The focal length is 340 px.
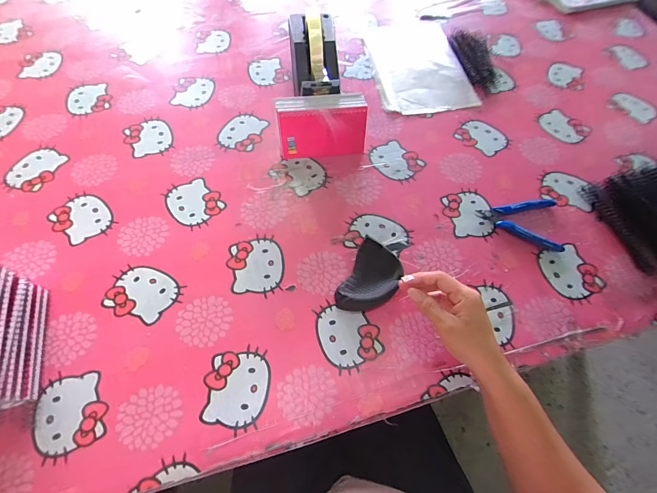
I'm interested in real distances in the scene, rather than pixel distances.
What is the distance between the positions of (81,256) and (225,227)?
19.2cm

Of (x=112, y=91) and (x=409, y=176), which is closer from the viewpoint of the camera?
(x=409, y=176)

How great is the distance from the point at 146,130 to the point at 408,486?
2.169 ft

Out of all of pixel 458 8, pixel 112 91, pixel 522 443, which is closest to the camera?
pixel 522 443

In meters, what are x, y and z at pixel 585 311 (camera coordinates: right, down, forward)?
(0.335, 0.085, 0.437)

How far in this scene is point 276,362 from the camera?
40.0cm

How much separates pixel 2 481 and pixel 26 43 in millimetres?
757

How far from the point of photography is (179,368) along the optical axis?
0.394 meters

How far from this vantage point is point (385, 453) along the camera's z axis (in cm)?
45.2

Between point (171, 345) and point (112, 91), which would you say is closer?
point (171, 345)

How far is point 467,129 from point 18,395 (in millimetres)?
708

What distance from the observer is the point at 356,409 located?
37.9 centimetres

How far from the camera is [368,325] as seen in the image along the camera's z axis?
422 millimetres

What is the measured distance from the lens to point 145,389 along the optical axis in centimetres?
38.2

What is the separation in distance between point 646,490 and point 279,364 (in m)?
1.338

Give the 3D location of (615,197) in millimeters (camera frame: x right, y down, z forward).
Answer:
(453, -78, 531)

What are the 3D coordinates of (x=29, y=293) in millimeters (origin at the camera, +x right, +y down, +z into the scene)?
(-347, 55, 390)

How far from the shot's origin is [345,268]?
456mm

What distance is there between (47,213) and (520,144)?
0.745 meters

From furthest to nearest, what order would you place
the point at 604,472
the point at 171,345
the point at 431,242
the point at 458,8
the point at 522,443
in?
the point at 604,472, the point at 458,8, the point at 431,242, the point at 171,345, the point at 522,443

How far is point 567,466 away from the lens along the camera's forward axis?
33.4 centimetres

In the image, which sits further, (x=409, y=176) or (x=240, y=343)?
(x=409, y=176)

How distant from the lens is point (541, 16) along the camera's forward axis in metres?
0.757
